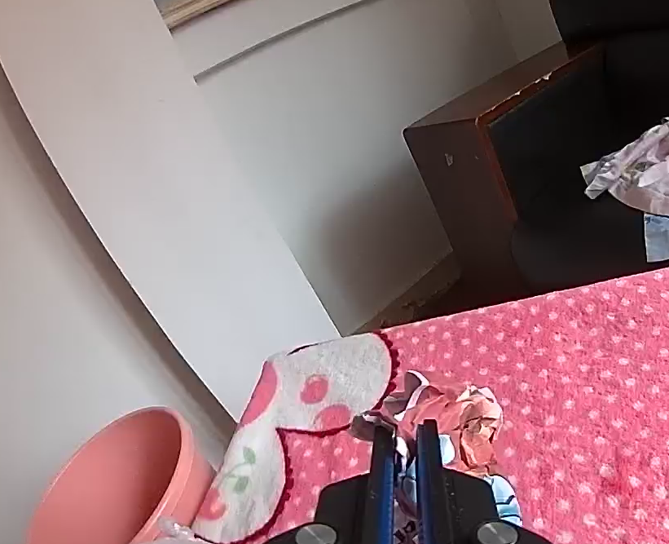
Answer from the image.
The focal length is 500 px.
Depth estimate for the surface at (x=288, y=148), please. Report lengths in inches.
Roughly 46.2 in.
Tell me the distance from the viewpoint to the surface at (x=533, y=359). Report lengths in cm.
Roughly 33.3 cm from the viewpoint.
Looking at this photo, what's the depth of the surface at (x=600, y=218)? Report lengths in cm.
Somewhere near 68.6 cm.
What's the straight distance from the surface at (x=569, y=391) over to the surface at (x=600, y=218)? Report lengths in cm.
roughly 49.5 cm
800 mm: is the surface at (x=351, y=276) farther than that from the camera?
Yes
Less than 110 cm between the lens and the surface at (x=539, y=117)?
Yes
